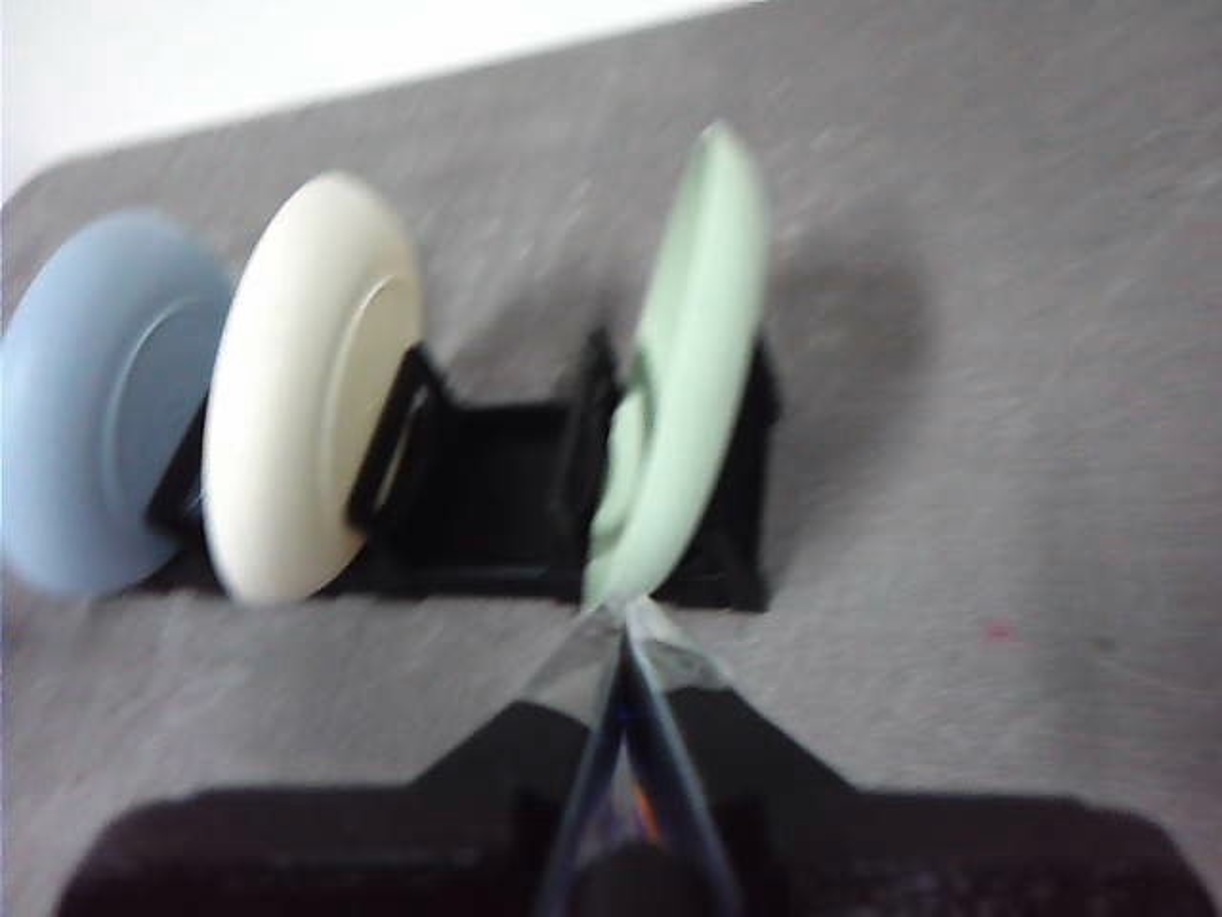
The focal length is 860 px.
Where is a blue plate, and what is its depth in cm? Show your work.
Position in the image: (96, 421)
Edges: (57, 594), (138, 211)
Apparent size = √((138 - 57)² + (594 - 211)²) = 391 px
Real size ≈ 18.7 cm
Distance = focal length × real size / apparent size = 860 × 18.7 / 391 = 41.1 cm
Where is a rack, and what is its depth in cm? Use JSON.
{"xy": [497, 507], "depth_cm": 45.7}
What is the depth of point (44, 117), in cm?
86.7
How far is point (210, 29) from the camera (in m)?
0.768
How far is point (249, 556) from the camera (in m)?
0.328
